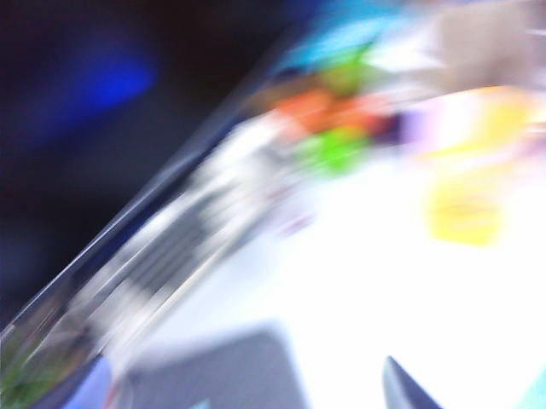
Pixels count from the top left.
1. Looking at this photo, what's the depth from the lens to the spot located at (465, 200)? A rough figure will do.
48 cm
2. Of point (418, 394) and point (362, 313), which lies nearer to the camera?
point (418, 394)
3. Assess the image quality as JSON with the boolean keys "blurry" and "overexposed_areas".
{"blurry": true, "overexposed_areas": true}
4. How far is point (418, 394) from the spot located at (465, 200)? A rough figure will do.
45 cm
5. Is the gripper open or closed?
It looks open
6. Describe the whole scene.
A bright white surface fills much of the view, with a very dark area at the upper left and a greyish strip running diagonally between them. Blurred patches of orange, green, yellow and light blue, probably various items, are toward the top and right. Everything is too smeared to identify the objects with confidence.
